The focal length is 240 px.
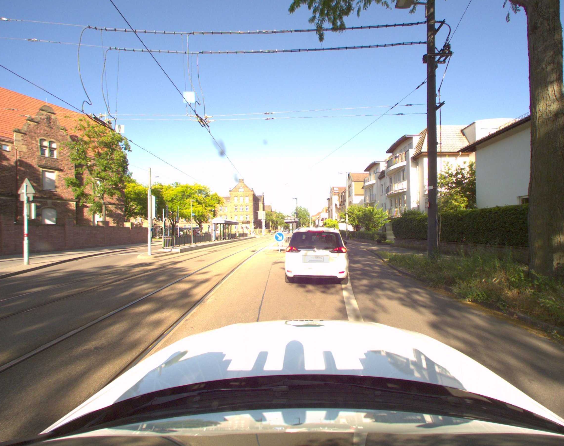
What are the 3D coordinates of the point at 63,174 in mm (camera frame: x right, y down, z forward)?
(-28805, -6332, 34619)

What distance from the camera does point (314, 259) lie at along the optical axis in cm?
628

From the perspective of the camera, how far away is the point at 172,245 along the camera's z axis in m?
18.5

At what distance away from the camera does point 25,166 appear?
31796 millimetres

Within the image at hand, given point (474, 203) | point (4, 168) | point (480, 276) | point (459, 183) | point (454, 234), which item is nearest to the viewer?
point (480, 276)

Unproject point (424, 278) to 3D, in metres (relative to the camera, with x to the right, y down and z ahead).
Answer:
(4.14, 1.58, 6.56)

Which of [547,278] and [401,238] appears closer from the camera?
[547,278]

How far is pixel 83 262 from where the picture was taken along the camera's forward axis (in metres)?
13.9

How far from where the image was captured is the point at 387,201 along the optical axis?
97.8 feet

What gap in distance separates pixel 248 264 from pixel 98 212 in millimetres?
32595

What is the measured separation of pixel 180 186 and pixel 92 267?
157 ft

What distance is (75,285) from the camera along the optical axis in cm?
792

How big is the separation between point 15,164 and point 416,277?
44.2 m

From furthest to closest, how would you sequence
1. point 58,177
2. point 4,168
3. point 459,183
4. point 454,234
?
1. point 58,177
2. point 4,168
3. point 459,183
4. point 454,234

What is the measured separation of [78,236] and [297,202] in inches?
803

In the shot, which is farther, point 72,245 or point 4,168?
point 4,168

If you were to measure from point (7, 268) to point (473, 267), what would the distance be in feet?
57.4

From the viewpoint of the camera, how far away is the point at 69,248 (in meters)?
22.0

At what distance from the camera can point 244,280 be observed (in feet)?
24.6

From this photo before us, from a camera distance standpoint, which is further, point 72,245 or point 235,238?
point 235,238

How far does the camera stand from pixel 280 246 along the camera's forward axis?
17.9m

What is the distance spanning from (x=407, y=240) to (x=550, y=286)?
13.2m

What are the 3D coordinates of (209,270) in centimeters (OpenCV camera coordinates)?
(-278, 186, 961)
